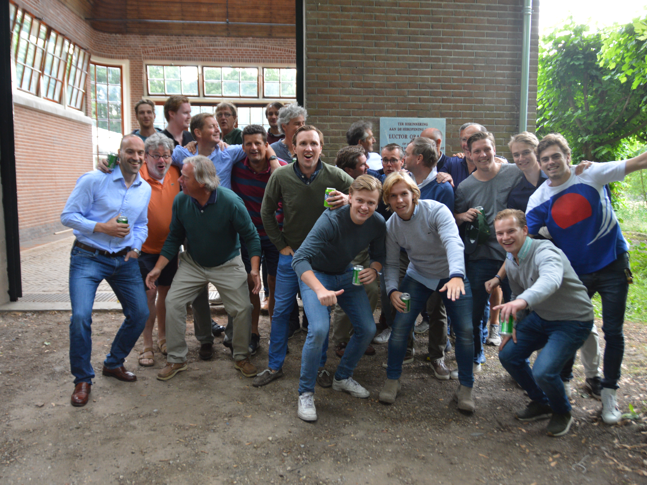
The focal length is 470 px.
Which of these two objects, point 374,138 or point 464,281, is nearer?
point 464,281

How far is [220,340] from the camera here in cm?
518

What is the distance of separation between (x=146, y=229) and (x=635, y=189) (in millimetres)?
23524

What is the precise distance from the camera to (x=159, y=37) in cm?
2033

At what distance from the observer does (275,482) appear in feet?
9.07

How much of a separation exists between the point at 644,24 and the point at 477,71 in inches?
93.3

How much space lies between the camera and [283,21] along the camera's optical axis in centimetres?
1982

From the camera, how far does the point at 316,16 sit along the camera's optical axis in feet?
20.2

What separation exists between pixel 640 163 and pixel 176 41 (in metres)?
21.0

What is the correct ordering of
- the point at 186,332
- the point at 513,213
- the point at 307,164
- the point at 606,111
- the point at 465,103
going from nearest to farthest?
the point at 513,213
the point at 307,164
the point at 186,332
the point at 465,103
the point at 606,111

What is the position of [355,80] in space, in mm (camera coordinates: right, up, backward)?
(430, 2189, -6295)

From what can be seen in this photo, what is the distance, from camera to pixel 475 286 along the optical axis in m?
3.83

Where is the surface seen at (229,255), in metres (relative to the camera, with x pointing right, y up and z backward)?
(-0.84, -0.12, -4.20)

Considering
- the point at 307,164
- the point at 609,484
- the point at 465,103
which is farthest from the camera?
the point at 465,103

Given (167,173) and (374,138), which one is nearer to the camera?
(167,173)

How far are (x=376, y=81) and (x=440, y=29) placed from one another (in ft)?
3.73

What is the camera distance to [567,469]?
9.20ft

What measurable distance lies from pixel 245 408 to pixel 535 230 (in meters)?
2.59

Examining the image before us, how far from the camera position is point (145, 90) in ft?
68.4

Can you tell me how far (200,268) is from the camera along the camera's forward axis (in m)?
4.18

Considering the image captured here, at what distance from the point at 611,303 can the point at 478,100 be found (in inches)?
157

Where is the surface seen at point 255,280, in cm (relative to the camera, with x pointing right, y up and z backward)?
(-61, -34, -420)

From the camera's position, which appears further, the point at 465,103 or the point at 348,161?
the point at 465,103
